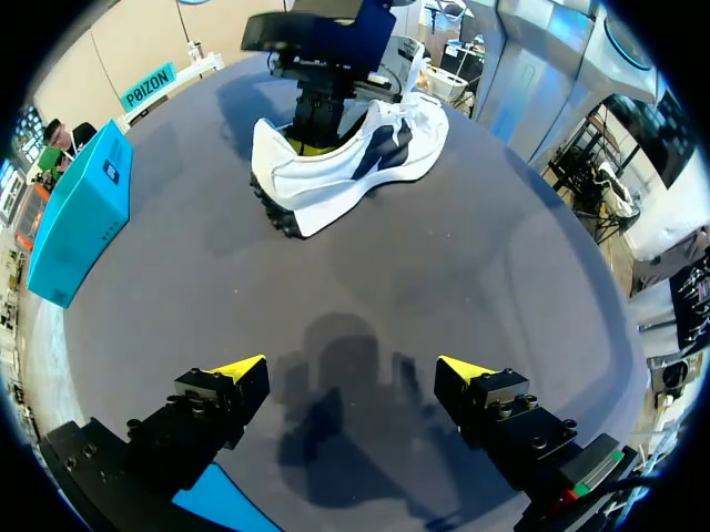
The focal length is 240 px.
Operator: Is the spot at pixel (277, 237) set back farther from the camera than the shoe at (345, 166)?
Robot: Yes
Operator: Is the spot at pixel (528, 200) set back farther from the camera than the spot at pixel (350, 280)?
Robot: Yes
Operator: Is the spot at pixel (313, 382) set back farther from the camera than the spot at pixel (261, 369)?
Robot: Yes
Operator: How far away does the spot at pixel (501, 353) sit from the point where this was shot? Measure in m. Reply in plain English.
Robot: The camera is 0.201 m from the spot at pixel (501, 353).
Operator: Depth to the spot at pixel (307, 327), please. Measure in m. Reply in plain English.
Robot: I'd say 0.214 m.
